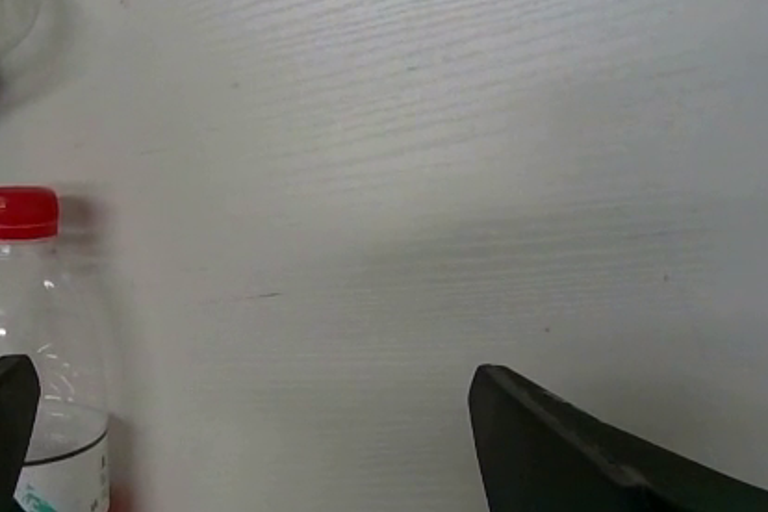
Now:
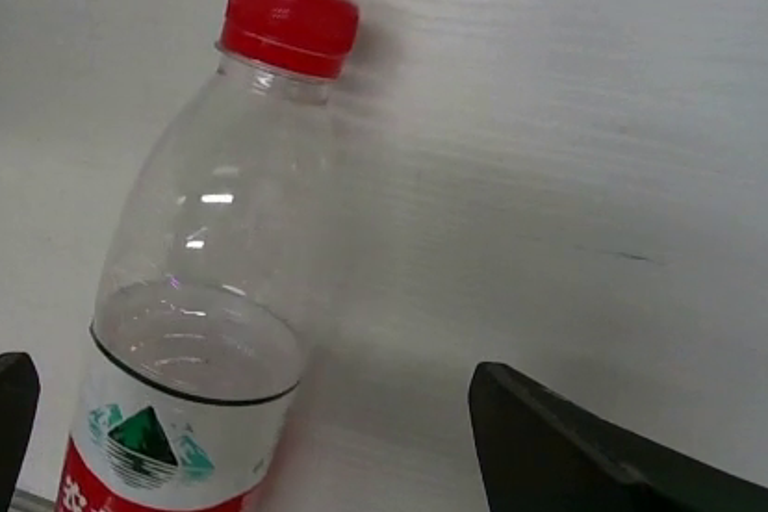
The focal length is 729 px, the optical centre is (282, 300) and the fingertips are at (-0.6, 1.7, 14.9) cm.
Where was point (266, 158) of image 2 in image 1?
[20, 298]
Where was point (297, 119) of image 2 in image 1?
[35, 268]
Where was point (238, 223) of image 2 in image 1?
[14, 345]
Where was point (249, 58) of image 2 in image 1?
out of view
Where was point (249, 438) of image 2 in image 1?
[79, 484]
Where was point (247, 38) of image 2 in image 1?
out of view
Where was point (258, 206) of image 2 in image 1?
[24, 331]
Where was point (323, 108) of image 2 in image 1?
[55, 257]
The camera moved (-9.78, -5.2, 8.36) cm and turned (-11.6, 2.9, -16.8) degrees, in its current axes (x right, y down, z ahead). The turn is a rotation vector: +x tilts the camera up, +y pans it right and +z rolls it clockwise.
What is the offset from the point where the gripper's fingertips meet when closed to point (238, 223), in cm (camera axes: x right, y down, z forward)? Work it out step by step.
Match in image 1: (14, 345)
Lens distortion: small
Corrected for the turn = (14, 345) rotated by (11.6, -2.9, 16.8) degrees = (-14, 109)
Parallax in x = -14 - 238 = -252 px
Pixels from centre = -14 - 282 = -296 px
Depth = (focal length * move right - pixels from centre * move ahead) / parallax = (729 * (-9.78) - (-296) * 8.36) / (-252) = (-7129.62 - (-2474.56)) / (-252) = -4655.06 / (-252) = 18.5 cm
Right of the camera = (x - centre x) * depth / focal length = (238 - 282) * 18.5 / 729 = -1.1 cm
Down from the camera = (y - centre y) * depth / focal length = (223 - 300) * 18.5 / 729 = -2.0 cm
From the fingertips = (right, down, depth) - fingertips = (-1.1, -2.0, 18.5) - (-0.6, 1.7, 14.9) = (-0.5, -3.7, 3.6) cm
Between the fingers? no
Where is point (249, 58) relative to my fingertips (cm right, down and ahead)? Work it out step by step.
Match in image 1: out of view, so can't triangulate
Depth: about 17.6 cm
Right of the camera = (x - centre x) * depth / focal length = (249 - 282) * 17.6 / 729 = -0.8 cm
Down from the camera = (y - centre y) * depth / focal length = (58 - 300) * 17.6 / 729 = -5.8 cm
From the fingertips = (right, down, depth) - fingertips = (-0.8, -5.8, 17.6) - (-0.6, 1.7, 14.9) = (-0.2, -7.5, 2.7) cm
Between the fingers? no
